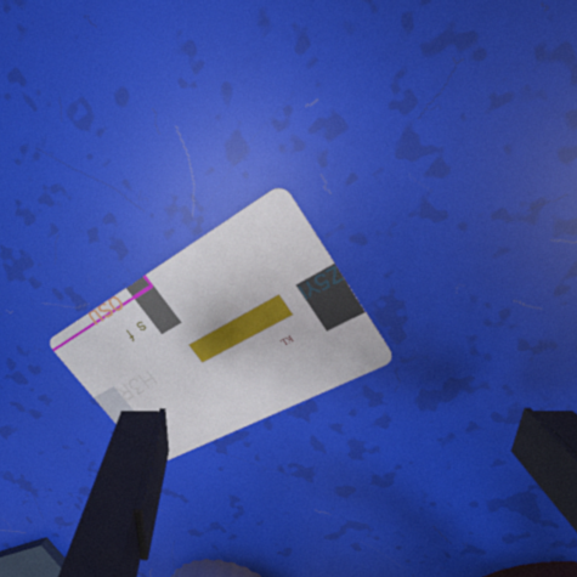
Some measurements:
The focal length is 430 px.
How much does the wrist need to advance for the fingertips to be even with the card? roughly 2.9 cm
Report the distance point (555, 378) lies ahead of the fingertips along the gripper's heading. roughly 1.5 cm
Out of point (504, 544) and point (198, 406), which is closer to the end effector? point (198, 406)
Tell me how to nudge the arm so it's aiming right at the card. left 2.5 cm; up 0.9 cm
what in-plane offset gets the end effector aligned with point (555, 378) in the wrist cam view right 5.5 cm; up 0.4 cm
